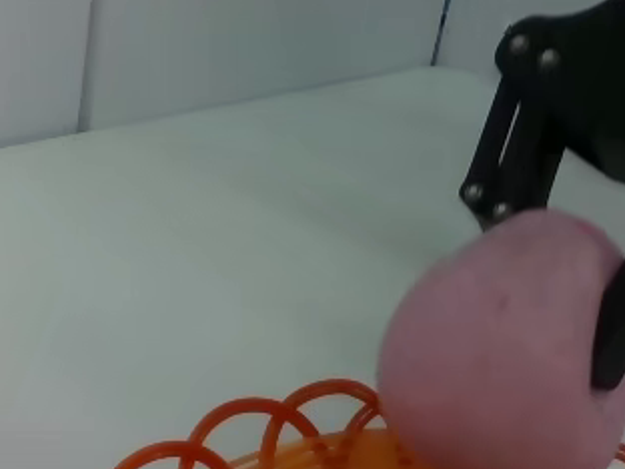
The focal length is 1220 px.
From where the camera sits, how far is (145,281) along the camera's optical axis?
465 mm

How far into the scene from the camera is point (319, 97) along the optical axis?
2.542 feet

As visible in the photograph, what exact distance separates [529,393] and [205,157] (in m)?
0.382

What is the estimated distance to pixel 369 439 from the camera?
319mm

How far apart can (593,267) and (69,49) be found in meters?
0.385

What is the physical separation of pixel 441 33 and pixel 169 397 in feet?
1.862

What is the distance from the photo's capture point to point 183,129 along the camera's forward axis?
659 mm

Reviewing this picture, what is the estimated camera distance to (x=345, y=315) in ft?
1.534

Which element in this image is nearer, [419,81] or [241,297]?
[241,297]

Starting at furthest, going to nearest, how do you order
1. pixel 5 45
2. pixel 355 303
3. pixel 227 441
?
pixel 5 45, pixel 355 303, pixel 227 441

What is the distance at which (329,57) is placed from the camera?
78.6 cm

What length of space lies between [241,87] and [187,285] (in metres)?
0.274

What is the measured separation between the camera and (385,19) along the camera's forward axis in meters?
0.825

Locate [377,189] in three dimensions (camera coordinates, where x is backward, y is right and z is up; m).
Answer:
(-0.620, 0.033, 0.023)

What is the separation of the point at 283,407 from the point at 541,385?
7.4 cm

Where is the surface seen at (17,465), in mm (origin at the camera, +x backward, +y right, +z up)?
(-334, -82, -64)

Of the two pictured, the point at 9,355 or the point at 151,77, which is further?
the point at 151,77

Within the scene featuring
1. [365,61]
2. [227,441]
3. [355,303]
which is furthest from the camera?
[365,61]

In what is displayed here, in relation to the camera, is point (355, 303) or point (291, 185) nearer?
point (355, 303)

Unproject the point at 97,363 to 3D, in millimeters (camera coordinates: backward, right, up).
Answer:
(-397, -71, -43)

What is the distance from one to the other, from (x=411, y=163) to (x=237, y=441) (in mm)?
333

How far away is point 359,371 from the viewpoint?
0.426m

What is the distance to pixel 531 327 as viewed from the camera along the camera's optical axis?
260 mm
